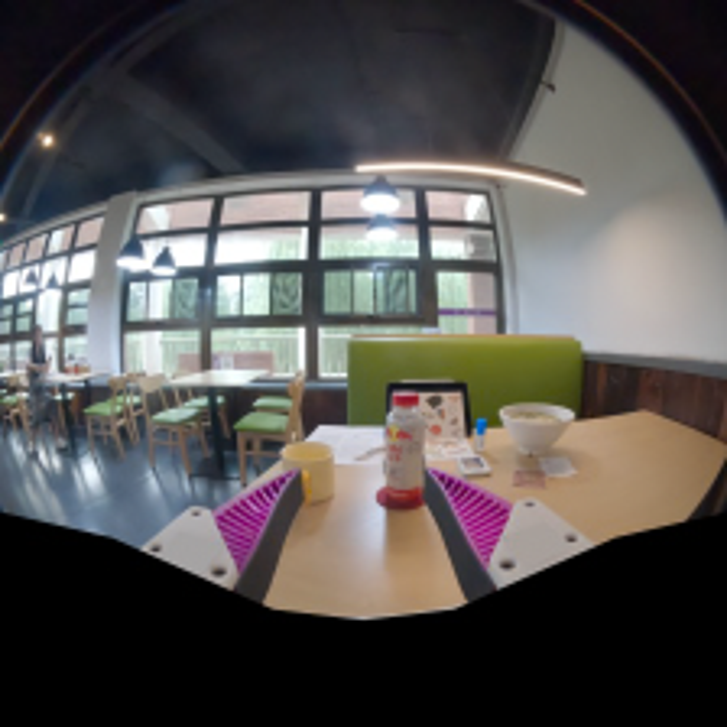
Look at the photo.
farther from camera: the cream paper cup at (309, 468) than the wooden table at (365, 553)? yep
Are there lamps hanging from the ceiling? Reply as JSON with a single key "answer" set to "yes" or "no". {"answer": "yes"}
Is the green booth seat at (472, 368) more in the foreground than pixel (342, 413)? yep
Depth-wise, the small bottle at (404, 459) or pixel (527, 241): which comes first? the small bottle at (404, 459)
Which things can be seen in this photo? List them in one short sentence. In view are a bottle with a red cap, a yellow cup, a white bowl, a dark-framed stand, papers, wooden tables, chairs with green seats, a green booth, hanging lamps and large windows.
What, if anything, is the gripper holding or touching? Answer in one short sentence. The gripper's fingers are open and it does not appear to be holding anything.
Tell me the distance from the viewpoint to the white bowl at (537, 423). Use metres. 0.50 meters
